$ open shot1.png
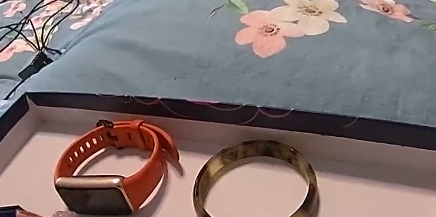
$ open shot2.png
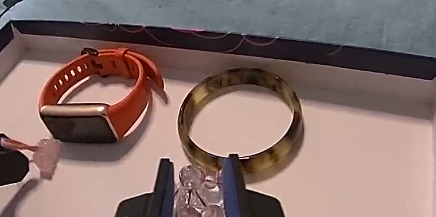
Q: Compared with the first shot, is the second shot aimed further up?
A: no
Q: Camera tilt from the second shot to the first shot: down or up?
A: up
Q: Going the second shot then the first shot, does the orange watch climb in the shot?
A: no
